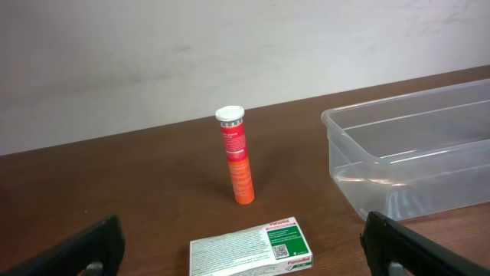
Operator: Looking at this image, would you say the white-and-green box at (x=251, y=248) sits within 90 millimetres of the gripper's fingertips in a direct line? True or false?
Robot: false
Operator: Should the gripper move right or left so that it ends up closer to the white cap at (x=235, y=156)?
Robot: left
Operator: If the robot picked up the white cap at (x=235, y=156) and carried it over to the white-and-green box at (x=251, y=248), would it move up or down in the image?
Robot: down
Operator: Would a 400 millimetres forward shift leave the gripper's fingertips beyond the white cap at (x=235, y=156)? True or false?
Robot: true
